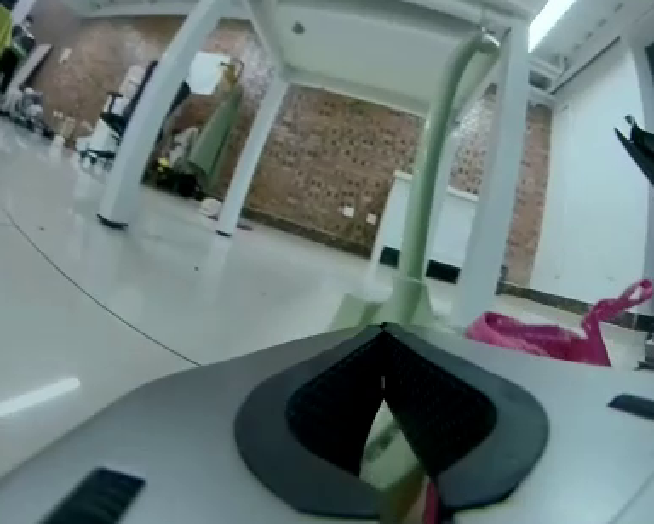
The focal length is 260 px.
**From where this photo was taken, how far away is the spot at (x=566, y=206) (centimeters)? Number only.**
189.0

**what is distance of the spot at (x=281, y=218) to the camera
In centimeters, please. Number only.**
259.6

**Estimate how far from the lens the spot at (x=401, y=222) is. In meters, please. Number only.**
2.025

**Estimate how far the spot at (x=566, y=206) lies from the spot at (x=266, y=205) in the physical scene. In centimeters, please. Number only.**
310.2

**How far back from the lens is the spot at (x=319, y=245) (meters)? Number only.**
2.169

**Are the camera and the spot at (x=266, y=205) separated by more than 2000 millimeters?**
Yes

